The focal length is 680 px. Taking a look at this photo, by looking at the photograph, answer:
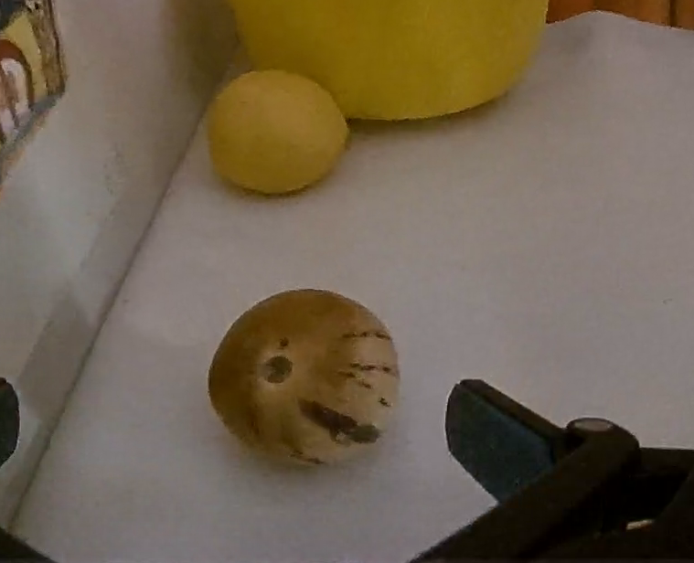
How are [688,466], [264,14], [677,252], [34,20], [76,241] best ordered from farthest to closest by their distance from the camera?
[264,14] > [677,252] > [76,241] > [34,20] > [688,466]

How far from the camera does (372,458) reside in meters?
0.192

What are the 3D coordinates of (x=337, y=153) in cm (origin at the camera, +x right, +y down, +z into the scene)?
(-0.4, -5.7, 29.7)

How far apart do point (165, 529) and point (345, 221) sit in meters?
0.154

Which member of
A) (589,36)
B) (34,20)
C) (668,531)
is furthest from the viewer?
(589,36)

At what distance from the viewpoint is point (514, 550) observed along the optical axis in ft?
0.230

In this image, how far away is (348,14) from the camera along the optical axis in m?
0.279

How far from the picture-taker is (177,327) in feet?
0.782

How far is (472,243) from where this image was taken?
26.8cm

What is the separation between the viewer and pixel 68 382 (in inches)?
8.26

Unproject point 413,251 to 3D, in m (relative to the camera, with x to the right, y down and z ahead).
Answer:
(0.027, -0.011, 0.268)

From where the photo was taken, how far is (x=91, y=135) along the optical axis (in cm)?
22.5

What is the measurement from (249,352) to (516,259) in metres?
0.126

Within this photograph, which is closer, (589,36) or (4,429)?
(4,429)

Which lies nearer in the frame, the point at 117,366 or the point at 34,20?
the point at 34,20

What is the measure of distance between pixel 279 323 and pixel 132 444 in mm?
65

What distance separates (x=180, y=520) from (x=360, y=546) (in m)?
0.050

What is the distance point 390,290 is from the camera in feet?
0.822

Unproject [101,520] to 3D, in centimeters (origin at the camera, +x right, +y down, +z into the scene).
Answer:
(-6.7, 6.9, 17.5)

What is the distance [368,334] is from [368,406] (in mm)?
19

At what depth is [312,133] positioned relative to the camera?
28.4 cm
